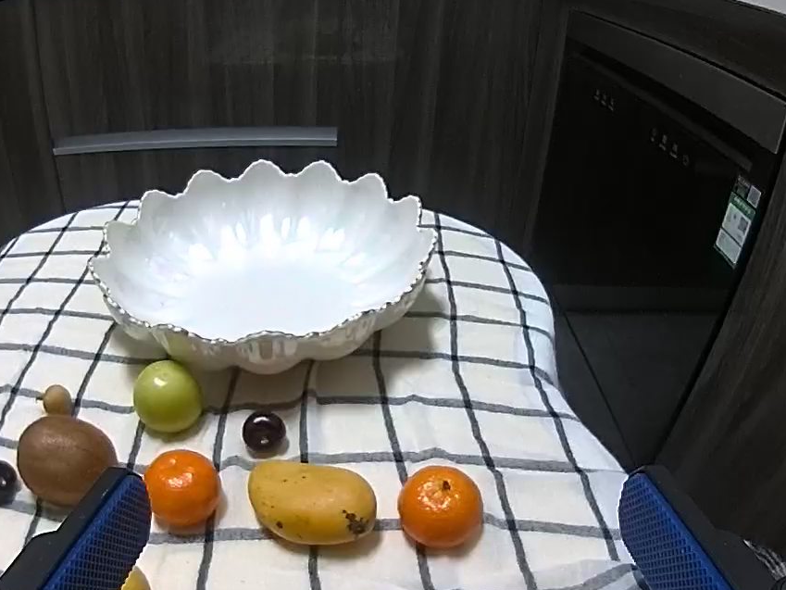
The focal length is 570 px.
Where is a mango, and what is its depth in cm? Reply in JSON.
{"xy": [312, 502], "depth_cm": 28.8}
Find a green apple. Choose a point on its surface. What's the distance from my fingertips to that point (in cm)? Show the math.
Where the fingertips would meet: at (389, 461), depth ~ 12.9 cm
Green apple: at (167, 396), depth ~ 34.7 cm
Forward = object depth - fingertip depth = 34.7 - 12.9 = 21.8 cm
Right of the fingertips ~ -14.1 cm
Down from the fingertips ~ 2.3 cm
Total distance = sqrt(forward**2 + right**2 + down**2) = sqrt(21.8**2 + (-14.1)**2 + 2.3**2) = 26.1 cm
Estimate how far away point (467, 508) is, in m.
0.292
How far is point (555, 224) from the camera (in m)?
1.005
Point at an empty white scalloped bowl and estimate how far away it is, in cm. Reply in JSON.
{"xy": [264, 269], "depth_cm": 52.6}
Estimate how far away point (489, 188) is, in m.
1.106
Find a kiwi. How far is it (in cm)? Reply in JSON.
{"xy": [67, 459], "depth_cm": 28.3}
